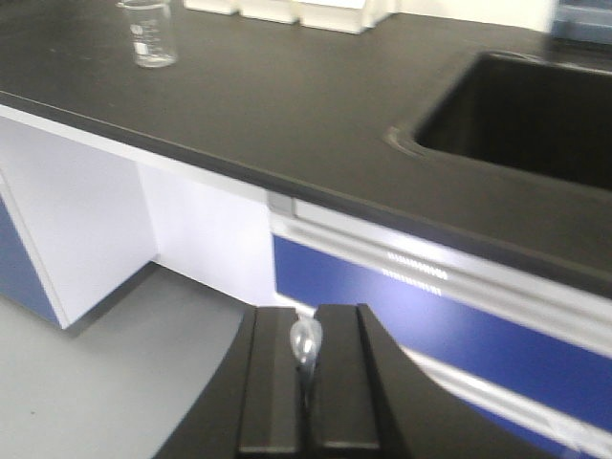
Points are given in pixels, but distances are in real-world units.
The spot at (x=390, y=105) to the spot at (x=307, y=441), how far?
61.9 cm
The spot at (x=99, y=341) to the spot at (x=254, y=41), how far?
90.0 cm
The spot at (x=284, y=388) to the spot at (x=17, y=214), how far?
114.3 cm
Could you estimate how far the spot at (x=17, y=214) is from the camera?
104.6 cm
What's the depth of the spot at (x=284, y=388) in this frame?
9.2 cm
